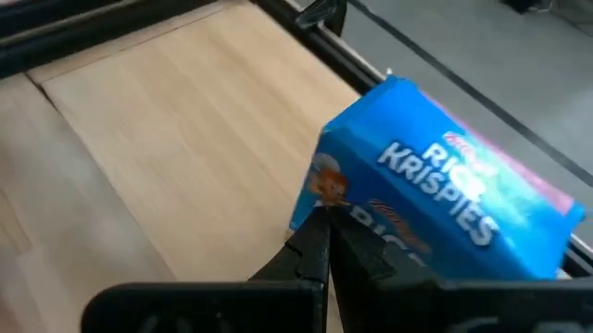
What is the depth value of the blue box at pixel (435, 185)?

roughly 80 mm

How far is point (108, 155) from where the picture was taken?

roughly 198 mm

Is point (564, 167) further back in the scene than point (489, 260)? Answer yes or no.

yes

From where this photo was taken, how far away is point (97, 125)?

roughly 208 mm

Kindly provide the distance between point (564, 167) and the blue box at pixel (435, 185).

roughly 1855 mm

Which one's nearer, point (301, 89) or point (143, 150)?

point (143, 150)

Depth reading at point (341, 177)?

roughly 93 mm

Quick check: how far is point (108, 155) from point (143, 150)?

roughly 22 mm

